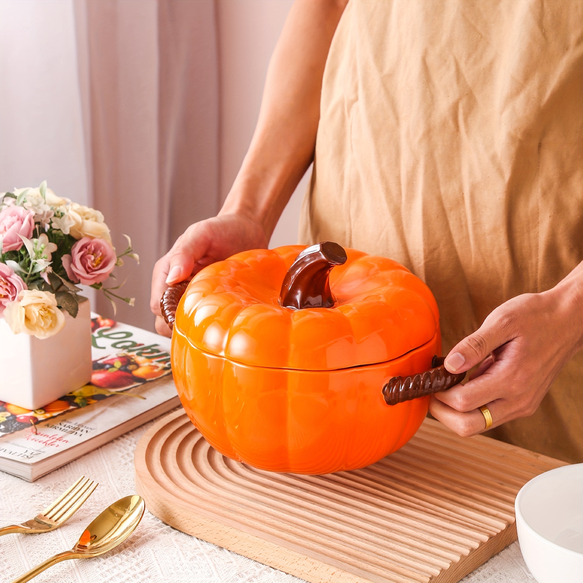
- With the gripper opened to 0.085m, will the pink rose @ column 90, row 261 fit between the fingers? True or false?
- True.
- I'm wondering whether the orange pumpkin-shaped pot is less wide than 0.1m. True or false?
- False.
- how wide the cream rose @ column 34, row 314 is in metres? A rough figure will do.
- 0.06m.
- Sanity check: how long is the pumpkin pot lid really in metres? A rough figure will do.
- 0.22m.
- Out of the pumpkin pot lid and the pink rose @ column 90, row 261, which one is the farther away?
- The pink rose.
